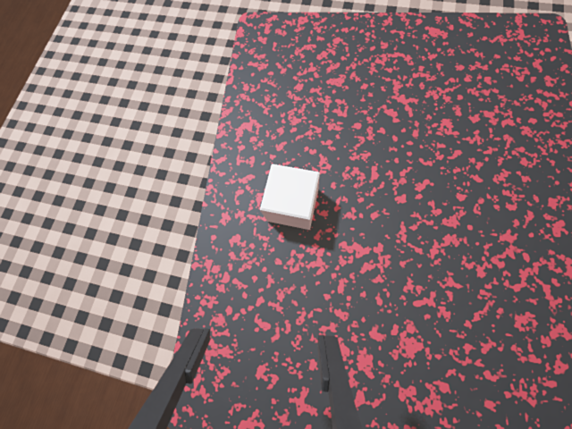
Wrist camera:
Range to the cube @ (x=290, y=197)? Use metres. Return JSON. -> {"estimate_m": 0.206}
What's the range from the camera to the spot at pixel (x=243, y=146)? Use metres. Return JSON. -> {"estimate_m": 0.263}
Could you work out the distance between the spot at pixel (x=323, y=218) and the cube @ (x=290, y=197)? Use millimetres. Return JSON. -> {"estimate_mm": 46}
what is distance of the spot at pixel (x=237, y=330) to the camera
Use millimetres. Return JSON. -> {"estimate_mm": 219}
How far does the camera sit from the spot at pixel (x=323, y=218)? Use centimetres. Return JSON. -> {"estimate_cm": 23.8}
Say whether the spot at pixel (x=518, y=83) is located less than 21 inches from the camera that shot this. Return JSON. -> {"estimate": true}
